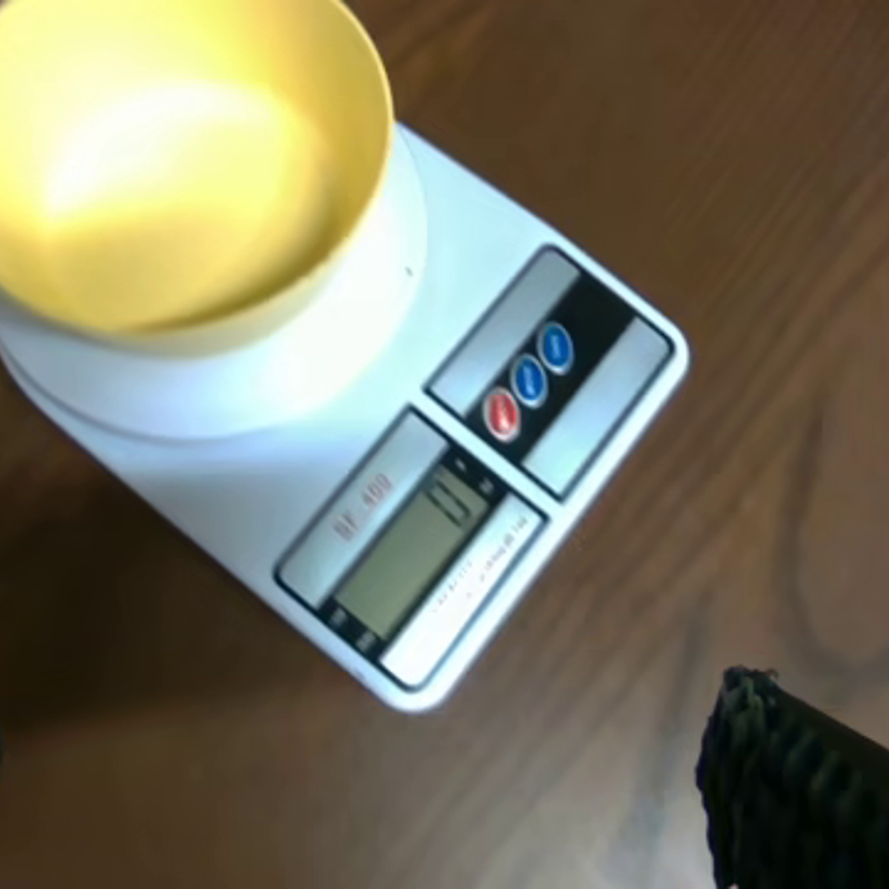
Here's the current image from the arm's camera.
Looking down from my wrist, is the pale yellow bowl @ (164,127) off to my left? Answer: Yes
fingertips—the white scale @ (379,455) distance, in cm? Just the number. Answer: 15.2
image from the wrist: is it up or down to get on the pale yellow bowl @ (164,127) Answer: up
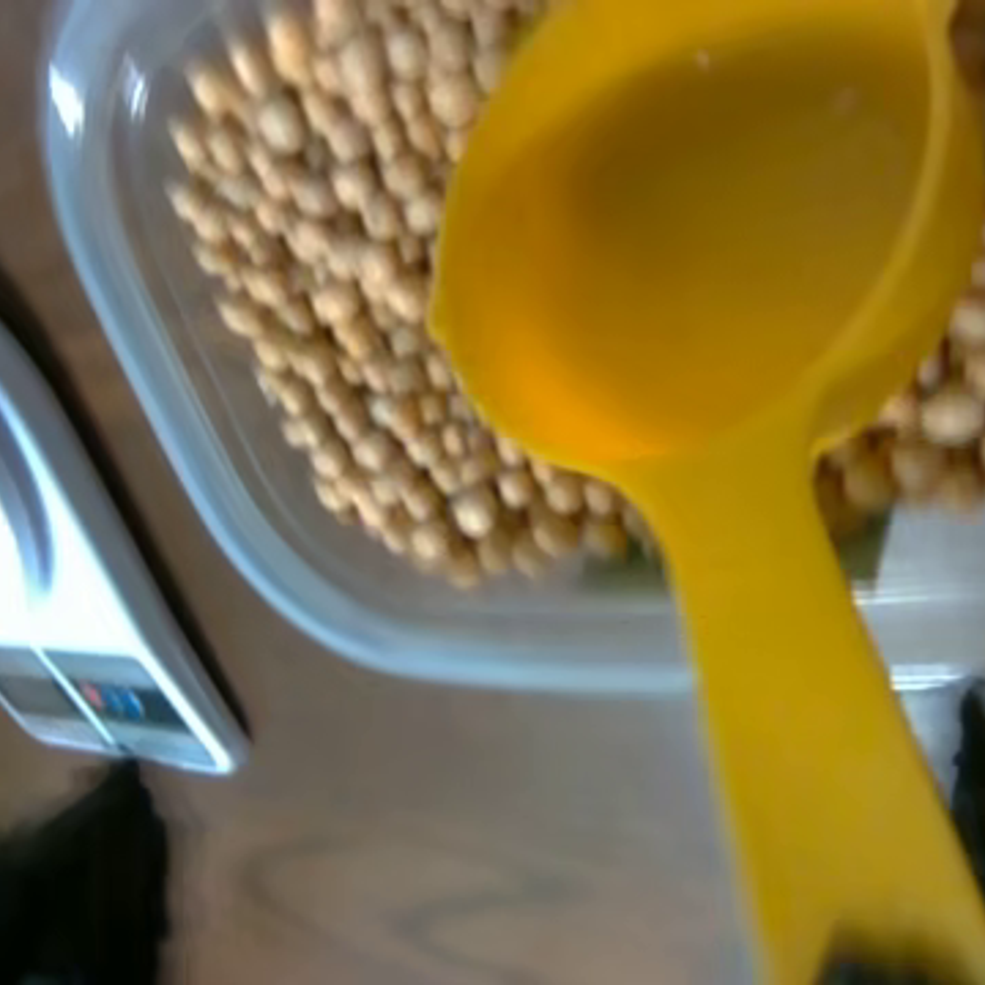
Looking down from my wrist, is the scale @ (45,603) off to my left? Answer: Yes
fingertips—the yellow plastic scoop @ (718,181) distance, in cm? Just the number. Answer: 7.9
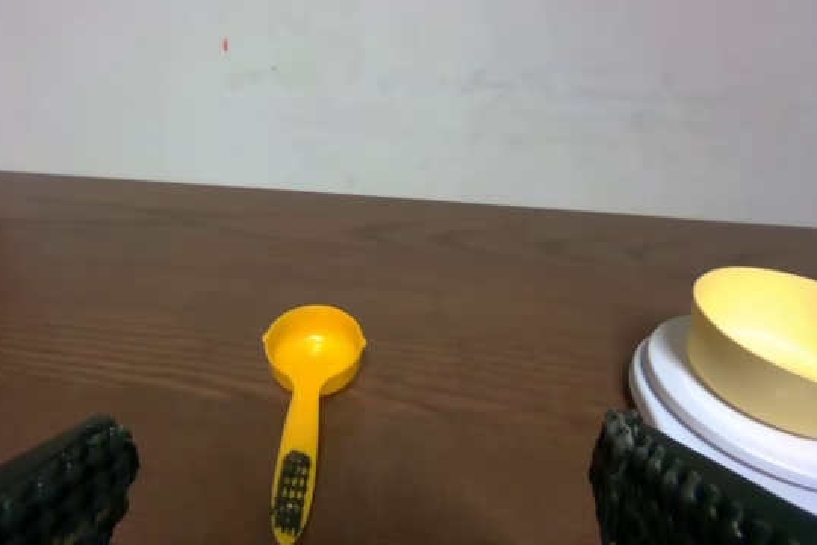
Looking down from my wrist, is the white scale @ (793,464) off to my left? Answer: No
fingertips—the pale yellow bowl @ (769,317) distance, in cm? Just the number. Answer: 35.1
